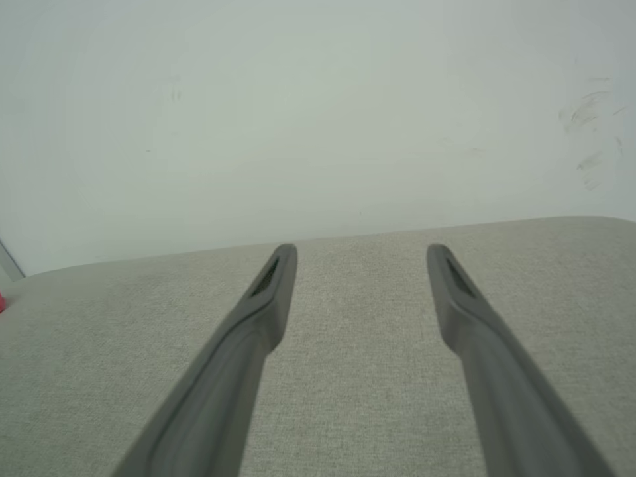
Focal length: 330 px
Taking depth into account, the spot at (526, 281) and the spot at (134, 157) are 76.2cm apart.
Of the spot at (526, 281) and the spot at (483, 110), the camera is farther from the spot at (483, 110).
The spot at (158, 181) and the spot at (483, 110) are 67.4cm apart.
In this image, the depth of the spot at (581, 232) is roughly 37.7cm.
From the lens, the spot at (373, 61) is about 54.4cm away.
The spot at (158, 181) is at a depth of 73.6cm.
Relative to the camera, the spot at (548, 288) sits at a depth of 29.4cm.
Measured from the camera, the spot at (134, 157) is 72.3cm away.
